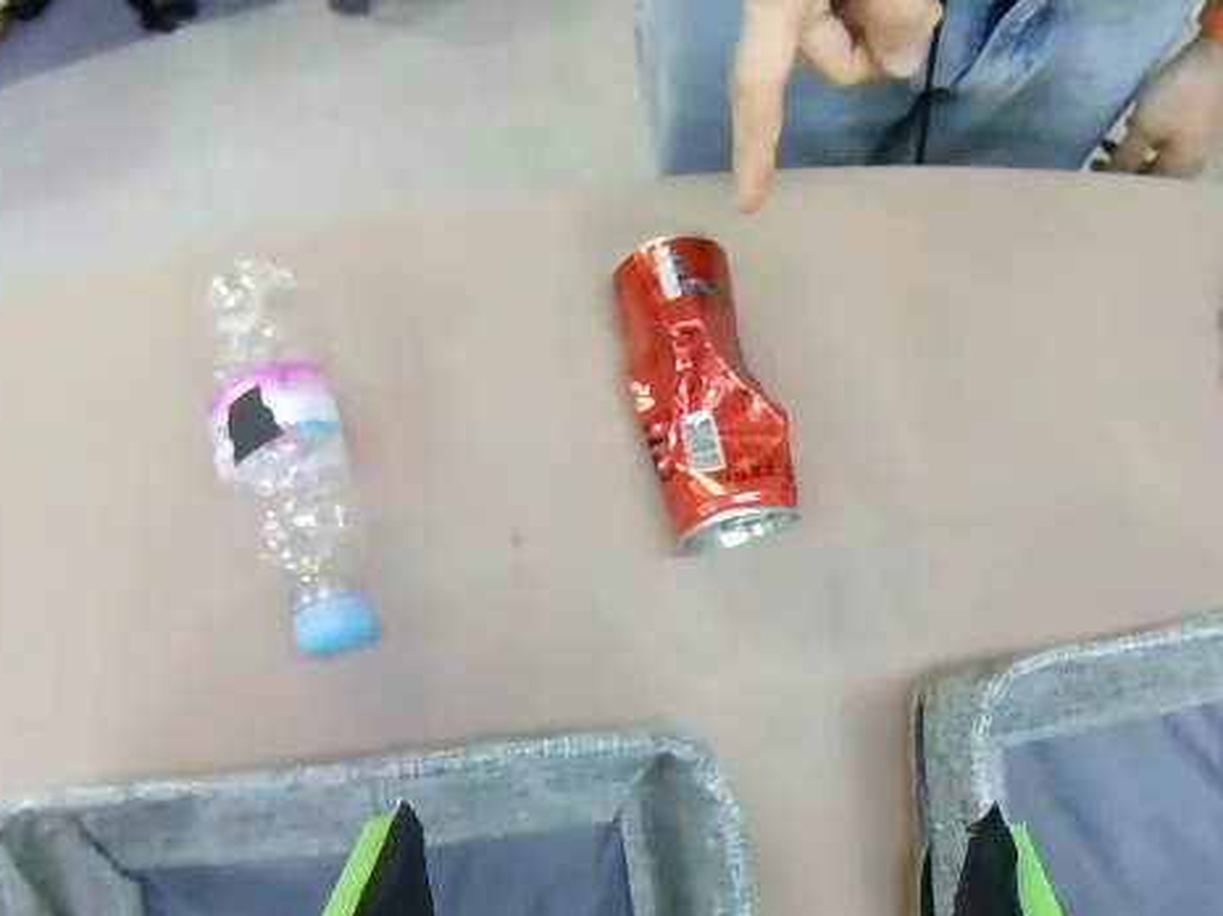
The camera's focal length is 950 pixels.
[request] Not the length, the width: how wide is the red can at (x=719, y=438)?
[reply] Best guess: 5.0 cm.
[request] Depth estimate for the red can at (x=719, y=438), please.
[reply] About 37.2 cm.
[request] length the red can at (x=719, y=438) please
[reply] Looks like 13.3 cm.
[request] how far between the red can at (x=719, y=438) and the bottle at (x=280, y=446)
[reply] I get 17.3 cm.
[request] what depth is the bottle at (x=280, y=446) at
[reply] The bottle at (x=280, y=446) sits about 35.2 cm away.
